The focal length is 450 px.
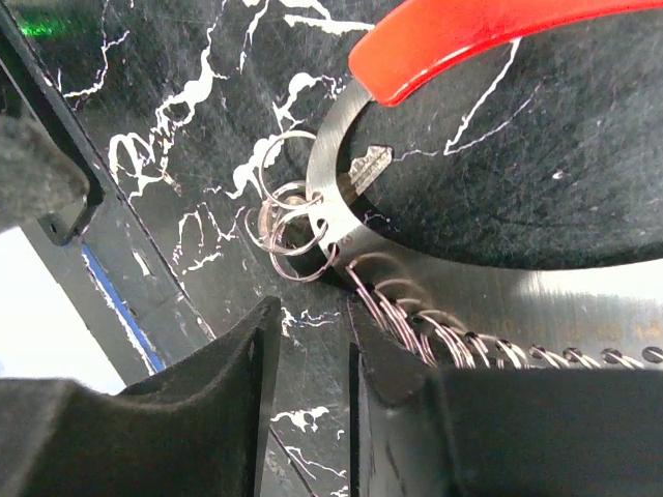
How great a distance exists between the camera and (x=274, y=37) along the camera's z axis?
129mm

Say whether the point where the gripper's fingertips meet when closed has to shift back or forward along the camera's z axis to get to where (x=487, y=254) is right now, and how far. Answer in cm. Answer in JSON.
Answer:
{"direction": "back", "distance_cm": 3.2}

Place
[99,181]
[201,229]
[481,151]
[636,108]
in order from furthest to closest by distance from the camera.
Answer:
[99,181] → [201,229] → [481,151] → [636,108]

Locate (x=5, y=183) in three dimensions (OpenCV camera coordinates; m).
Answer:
(-0.036, -0.007, 0.049)

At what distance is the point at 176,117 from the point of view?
0.166 metres

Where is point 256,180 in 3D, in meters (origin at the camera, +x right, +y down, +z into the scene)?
(-0.026, -0.023, 0.155)

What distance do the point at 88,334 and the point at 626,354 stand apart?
30.4 cm

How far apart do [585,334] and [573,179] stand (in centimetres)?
3.9

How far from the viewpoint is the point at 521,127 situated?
0.101m

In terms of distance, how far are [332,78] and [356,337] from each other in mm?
70

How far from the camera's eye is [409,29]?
9.9 cm

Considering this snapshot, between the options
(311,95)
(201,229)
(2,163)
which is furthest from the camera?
(201,229)

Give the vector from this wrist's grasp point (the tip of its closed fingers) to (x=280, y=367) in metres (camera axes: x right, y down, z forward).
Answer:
(-0.014, 0.031, 0.040)

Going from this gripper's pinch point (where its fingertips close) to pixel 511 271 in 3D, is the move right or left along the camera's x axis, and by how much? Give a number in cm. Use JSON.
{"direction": "right", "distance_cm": 5.4}

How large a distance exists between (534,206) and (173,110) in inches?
5.03

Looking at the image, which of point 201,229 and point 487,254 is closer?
point 487,254

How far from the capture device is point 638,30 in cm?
8.3

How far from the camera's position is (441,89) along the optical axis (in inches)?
4.25

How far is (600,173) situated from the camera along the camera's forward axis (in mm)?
96

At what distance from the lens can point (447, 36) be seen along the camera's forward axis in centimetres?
9.5

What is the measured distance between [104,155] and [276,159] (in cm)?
10.5

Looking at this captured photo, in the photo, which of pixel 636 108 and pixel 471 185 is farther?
pixel 471 185

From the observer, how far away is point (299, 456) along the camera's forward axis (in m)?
0.208

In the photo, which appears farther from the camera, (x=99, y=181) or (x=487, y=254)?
(x=99, y=181)

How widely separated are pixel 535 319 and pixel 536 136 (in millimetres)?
47

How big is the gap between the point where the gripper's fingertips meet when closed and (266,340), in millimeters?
22

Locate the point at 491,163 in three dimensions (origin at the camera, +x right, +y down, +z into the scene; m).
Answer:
(0.038, -0.020, 0.108)
